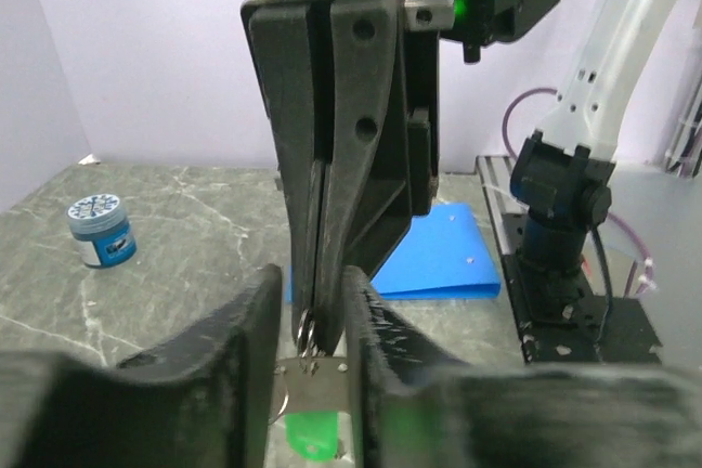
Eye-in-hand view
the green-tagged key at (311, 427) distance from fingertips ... 5.4 cm
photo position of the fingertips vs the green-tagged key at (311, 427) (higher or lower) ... higher
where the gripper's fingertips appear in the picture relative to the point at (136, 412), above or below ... above
